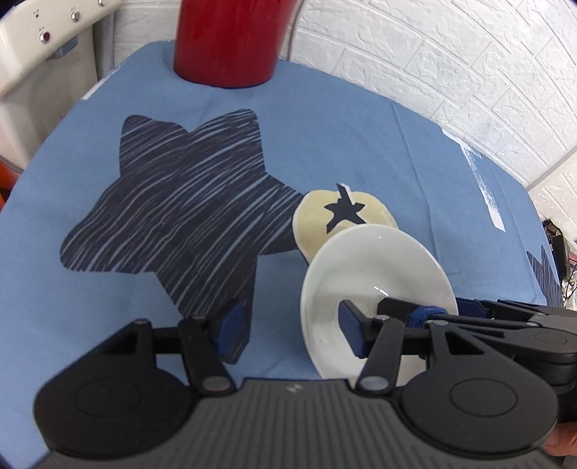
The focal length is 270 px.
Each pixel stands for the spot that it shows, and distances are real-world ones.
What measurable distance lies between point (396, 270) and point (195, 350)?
0.480 ft

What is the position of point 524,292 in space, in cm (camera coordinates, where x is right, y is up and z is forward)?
(33.9, -8.0, 29.1)

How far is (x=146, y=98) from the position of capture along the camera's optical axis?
223 millimetres

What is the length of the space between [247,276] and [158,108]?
0.19 meters

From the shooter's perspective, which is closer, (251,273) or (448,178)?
(251,273)

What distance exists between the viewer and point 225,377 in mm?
61

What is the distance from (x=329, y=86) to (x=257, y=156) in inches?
7.89

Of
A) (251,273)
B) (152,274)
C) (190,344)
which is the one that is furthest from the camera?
(251,273)

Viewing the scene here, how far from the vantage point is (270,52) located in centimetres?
26.2

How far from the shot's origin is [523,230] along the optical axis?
37.7cm

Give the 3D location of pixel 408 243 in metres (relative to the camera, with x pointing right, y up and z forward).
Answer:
(0.074, -0.002, 0.171)

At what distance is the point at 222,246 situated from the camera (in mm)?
182

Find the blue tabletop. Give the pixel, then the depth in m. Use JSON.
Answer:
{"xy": [360, 144], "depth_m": 0.292}

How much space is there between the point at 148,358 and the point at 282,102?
296 mm

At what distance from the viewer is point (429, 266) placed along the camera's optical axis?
0.558 feet

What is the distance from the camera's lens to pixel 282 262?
19.2 centimetres

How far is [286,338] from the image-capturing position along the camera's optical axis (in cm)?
16.7

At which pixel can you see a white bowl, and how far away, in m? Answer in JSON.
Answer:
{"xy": [375, 285], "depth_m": 0.185}

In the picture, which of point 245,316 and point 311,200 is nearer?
point 245,316
